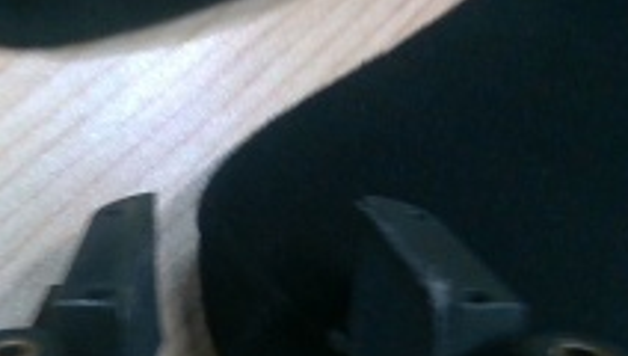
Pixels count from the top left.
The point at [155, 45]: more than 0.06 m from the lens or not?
yes
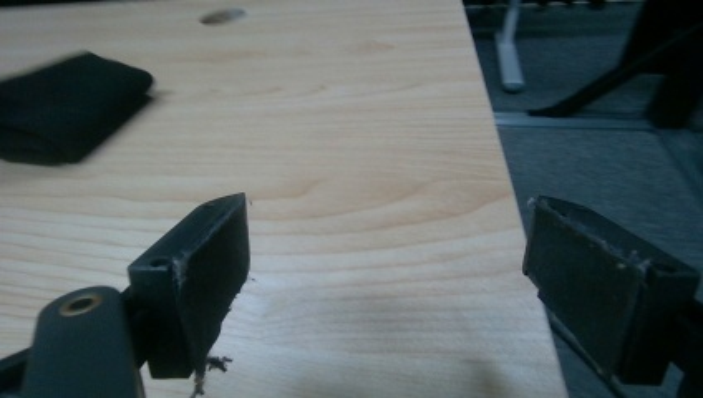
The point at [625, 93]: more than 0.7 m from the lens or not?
yes
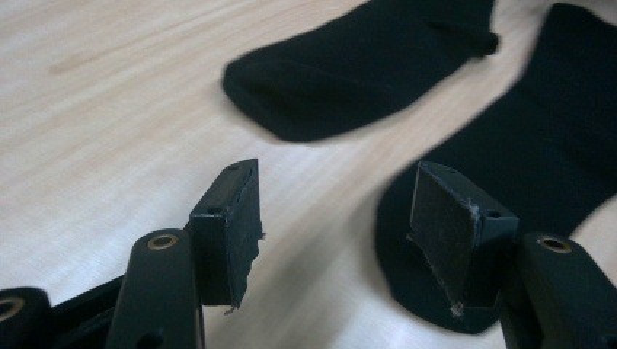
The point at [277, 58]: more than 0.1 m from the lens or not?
yes
